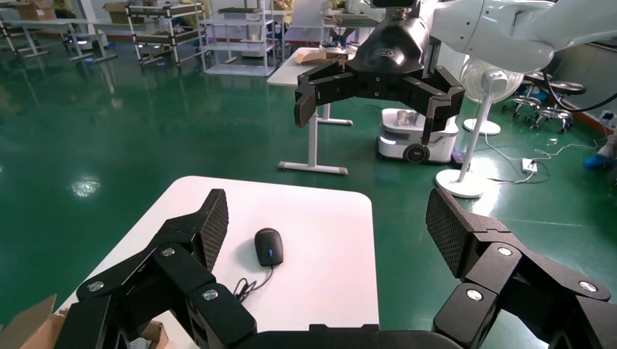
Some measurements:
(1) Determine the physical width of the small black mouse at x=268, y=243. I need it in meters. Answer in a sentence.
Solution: Side to side, the width of the small black mouse at x=268, y=243 is about 0.053m.
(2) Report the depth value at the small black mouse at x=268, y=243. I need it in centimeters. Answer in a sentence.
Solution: Along the camera's viewing axis, the small black mouse at x=268, y=243 is 62.9cm out.
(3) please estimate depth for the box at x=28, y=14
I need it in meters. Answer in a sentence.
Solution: Looking through the camera, the box at x=28, y=14 is about 4.229m away.
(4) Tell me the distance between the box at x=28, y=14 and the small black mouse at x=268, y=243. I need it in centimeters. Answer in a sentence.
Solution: Taking depth into account, the box at x=28, y=14 and the small black mouse at x=268, y=243 are 565.9cm apart.
